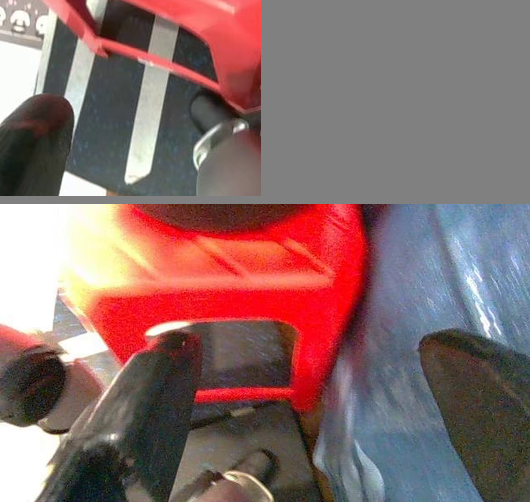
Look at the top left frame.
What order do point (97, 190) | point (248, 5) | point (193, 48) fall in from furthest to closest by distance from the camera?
point (97, 190) > point (193, 48) > point (248, 5)

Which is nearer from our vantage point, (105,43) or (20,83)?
(105,43)

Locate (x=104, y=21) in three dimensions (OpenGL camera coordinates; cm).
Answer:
(-4.6, 13.6, -65.0)

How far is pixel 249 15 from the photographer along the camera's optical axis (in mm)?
222

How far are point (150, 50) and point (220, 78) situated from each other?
23.3 centimetres

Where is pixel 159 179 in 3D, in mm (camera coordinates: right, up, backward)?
(51, -141, -649)

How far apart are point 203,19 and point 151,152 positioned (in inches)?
17.04

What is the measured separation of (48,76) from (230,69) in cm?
41.0

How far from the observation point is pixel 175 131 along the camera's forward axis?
0.638 m

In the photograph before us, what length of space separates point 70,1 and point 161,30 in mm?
241

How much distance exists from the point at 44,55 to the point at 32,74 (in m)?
0.095

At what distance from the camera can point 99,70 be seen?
0.662m

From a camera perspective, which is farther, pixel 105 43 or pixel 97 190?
pixel 97 190

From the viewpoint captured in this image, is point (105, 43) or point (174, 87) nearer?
point (105, 43)

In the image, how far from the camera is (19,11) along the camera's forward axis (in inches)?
29.66

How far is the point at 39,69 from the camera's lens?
2.242ft

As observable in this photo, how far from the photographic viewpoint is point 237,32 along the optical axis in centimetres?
24.1

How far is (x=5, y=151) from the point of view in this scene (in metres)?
0.069

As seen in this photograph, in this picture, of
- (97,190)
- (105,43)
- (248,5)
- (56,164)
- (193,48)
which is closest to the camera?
(56,164)

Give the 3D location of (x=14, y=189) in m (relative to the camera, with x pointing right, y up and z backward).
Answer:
(-0.019, -0.015, -0.064)

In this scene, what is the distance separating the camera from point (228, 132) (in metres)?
0.309

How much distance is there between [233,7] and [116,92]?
1.485 ft

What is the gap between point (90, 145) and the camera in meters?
0.674
